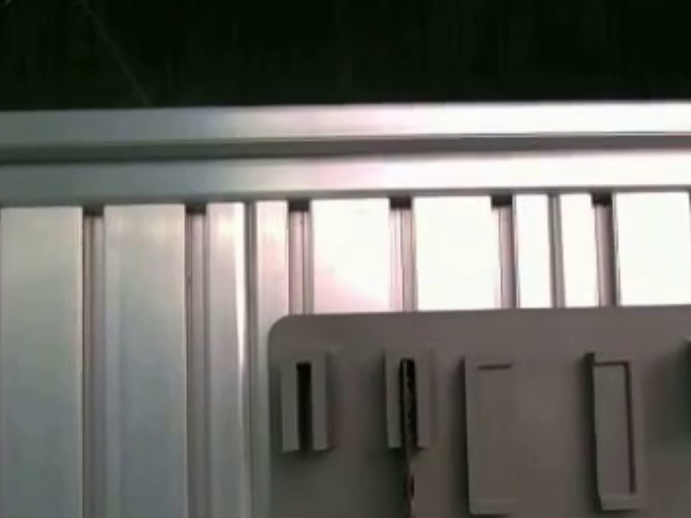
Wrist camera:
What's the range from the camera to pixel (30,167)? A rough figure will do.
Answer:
Roughly 32 centimetres.
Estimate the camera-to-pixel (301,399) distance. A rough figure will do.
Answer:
Roughly 27 centimetres.
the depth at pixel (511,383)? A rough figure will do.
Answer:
Roughly 28 centimetres.
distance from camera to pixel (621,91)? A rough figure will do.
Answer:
Roughly 114 centimetres.
